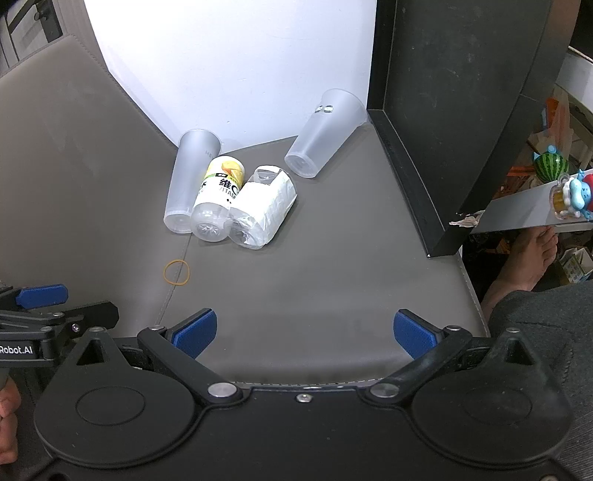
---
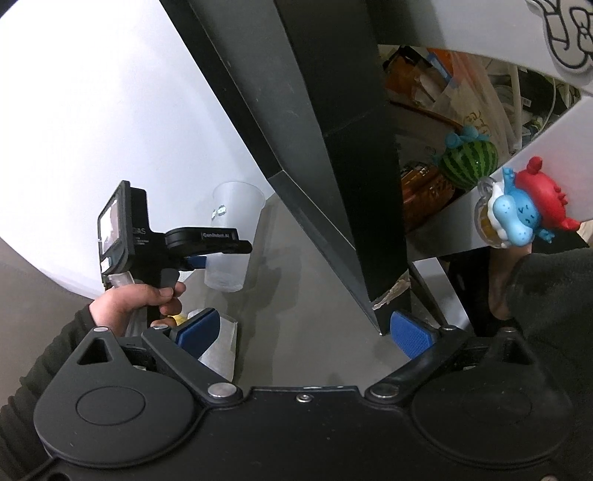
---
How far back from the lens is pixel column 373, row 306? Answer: About 18.5 centimeters
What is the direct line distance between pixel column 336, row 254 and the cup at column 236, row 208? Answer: About 14.5 centimeters
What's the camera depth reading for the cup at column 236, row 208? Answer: About 35.0 centimeters
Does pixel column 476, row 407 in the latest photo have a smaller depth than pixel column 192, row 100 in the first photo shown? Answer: Yes
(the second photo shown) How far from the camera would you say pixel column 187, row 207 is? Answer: About 44.0 centimeters
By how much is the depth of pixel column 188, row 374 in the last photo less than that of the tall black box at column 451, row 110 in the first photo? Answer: 16.9 centimeters
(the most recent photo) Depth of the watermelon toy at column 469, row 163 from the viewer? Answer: About 11.5 centimeters
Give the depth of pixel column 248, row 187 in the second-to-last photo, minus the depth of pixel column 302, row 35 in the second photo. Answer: 25.9 centimeters
